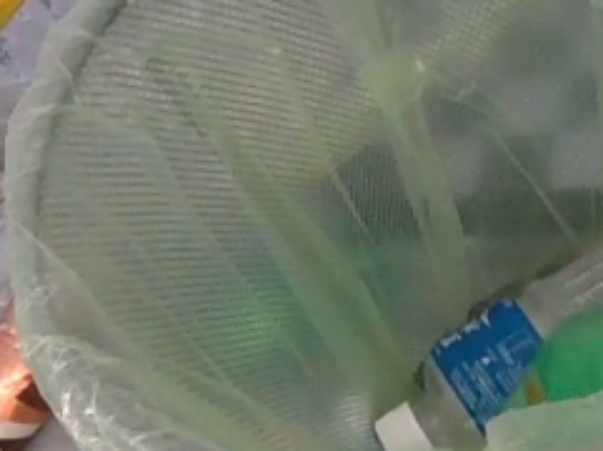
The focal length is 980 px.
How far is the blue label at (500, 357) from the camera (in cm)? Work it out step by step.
Real size ≈ 4.6 cm
Edges: (454, 390), (536, 332)
Size in pixels = √((536 − 454)² + (390 − 332)²) = 100 px
Depth = focal length × real size ÷ size in pixels = 980 × 4.6 ÷ 100 = 45.1 cm
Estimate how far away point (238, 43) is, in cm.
35.9
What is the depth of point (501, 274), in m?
0.509
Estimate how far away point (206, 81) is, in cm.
35.4
